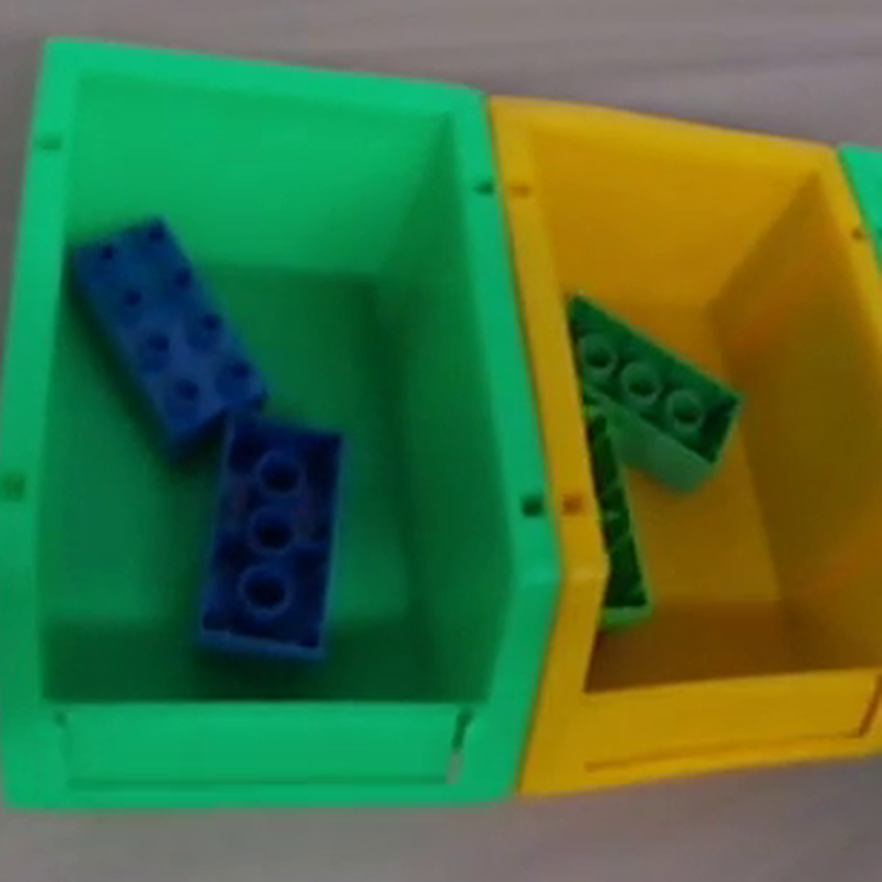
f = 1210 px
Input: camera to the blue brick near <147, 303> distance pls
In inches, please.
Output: 12.7 inches
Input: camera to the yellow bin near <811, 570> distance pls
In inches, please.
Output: 13.6 inches
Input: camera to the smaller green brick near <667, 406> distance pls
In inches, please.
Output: 14.1 inches
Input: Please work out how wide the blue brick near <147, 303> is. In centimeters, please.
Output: 2.9 centimeters
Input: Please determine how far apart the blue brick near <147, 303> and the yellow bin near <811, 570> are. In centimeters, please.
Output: 21.0 centimeters
